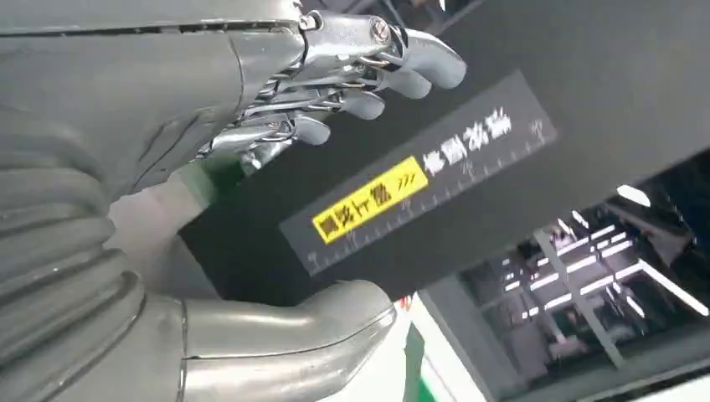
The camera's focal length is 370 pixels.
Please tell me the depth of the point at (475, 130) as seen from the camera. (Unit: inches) Around 10.2 inches.
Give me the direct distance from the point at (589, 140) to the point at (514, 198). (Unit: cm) Roughly 6.1 centimetres in a straight line.
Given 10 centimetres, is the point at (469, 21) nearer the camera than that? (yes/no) No
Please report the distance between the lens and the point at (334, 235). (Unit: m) It's roughly 0.308 metres from the lens.
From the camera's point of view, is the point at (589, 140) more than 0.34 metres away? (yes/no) No
